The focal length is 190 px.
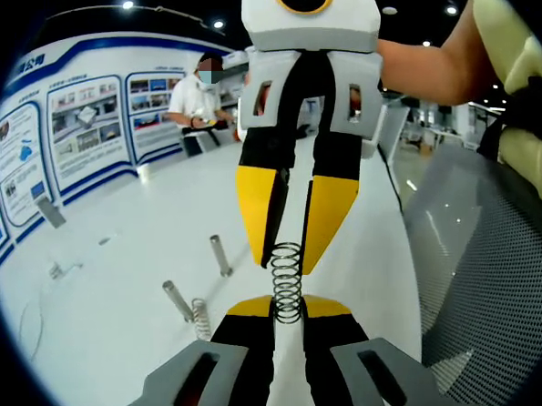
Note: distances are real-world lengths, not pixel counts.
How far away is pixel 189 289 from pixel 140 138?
7.736 ft

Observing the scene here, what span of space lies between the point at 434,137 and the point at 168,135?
5.924 metres

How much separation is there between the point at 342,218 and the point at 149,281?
0.918ft

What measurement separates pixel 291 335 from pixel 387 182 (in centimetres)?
46.8

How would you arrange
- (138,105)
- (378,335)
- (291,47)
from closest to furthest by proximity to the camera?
(291,47) → (378,335) → (138,105)

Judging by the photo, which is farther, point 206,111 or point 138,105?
point 138,105

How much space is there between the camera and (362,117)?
7.9 centimetres

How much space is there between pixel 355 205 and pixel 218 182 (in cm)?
42.5

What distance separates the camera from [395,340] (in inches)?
4.63

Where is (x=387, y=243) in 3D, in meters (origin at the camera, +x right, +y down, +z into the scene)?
(0.174, 0.061, 0.247)

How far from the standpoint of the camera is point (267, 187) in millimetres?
86

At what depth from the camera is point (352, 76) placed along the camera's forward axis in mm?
81

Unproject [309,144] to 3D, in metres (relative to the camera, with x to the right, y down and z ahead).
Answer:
(0.235, -0.367, 1.146)

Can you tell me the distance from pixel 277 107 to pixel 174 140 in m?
2.725

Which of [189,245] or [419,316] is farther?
[189,245]

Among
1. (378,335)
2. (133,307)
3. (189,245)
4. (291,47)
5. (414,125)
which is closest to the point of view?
(291,47)

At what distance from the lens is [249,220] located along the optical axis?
9.0 cm

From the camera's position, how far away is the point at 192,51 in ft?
6.934

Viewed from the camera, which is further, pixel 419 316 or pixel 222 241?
pixel 222 241

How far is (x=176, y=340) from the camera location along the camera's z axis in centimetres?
14.5

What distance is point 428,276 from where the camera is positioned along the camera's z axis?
176mm

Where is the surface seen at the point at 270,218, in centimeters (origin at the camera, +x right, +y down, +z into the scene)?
(0.0, 0.7, 8.9)

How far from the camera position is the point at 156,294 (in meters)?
0.205
